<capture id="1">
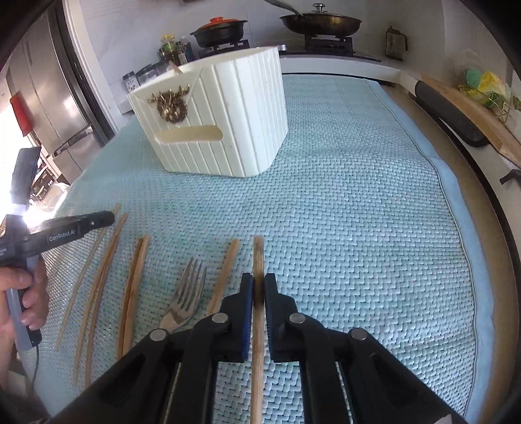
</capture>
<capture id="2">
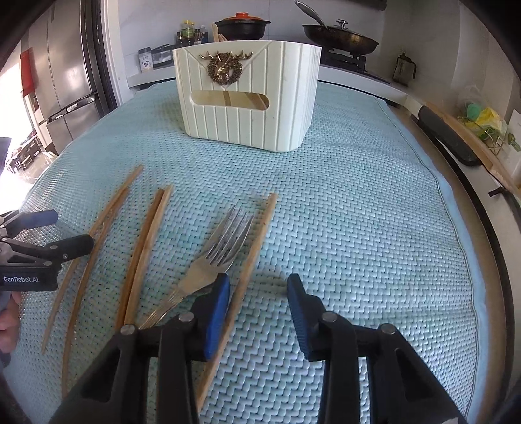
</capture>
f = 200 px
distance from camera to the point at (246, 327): 0.11 meters
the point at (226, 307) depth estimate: 0.10 meters
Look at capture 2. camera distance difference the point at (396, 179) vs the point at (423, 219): 0.03 meters
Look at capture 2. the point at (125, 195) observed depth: 0.17 meters
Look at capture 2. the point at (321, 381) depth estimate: 0.09 meters
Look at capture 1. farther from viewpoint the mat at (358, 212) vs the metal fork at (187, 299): the mat
